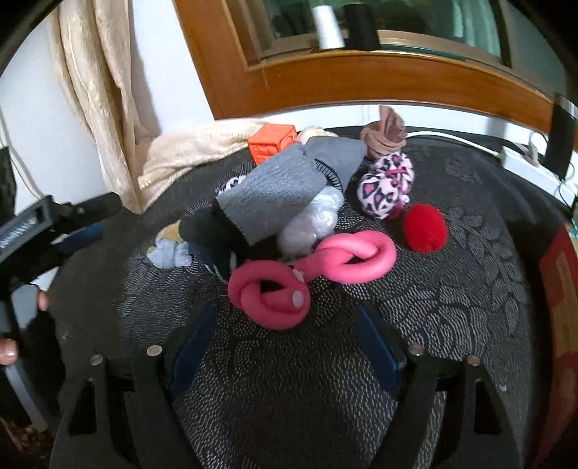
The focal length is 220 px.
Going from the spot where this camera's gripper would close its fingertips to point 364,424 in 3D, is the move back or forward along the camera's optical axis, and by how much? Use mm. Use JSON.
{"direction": "back", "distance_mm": 34}

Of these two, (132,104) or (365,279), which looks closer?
(365,279)

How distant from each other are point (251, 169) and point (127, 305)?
10.43 inches

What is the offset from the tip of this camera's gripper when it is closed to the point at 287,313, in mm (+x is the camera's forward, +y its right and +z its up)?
(10, 1, -7)

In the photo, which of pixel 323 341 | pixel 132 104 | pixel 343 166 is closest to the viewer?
pixel 323 341

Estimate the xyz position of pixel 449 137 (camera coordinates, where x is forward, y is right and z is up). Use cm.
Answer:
(27.8, 29.5, 19.5)

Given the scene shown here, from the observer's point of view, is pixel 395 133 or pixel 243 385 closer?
pixel 243 385

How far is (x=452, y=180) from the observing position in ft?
0.715

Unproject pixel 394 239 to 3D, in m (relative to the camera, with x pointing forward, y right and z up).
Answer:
(0.185, 0.100, 0.006)

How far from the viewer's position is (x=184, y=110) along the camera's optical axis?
42.6 centimetres

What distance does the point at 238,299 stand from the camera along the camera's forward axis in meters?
0.149

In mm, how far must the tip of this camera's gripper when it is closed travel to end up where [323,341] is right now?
41

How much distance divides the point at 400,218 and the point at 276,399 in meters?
0.193

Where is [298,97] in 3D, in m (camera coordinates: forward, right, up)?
(0.373, 0.028, 0.299)

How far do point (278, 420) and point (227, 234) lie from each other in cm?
13.1

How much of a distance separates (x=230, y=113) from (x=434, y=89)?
0.441 metres

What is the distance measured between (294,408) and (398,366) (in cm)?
8.6

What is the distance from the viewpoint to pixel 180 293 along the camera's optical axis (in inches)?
7.92

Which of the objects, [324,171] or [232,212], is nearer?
[232,212]

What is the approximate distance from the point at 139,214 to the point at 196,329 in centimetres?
35.9

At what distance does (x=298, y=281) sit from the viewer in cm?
14.6

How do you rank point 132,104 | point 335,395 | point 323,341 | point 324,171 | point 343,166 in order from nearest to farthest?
point 335,395
point 323,341
point 324,171
point 343,166
point 132,104

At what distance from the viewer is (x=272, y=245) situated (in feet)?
0.626

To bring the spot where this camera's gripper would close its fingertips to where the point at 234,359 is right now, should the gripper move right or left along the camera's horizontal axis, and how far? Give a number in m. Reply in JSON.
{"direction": "left", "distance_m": 0.037}

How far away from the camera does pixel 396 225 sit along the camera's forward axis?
0.194 metres

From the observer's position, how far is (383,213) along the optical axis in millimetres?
185

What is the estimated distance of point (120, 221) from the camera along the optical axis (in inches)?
14.37
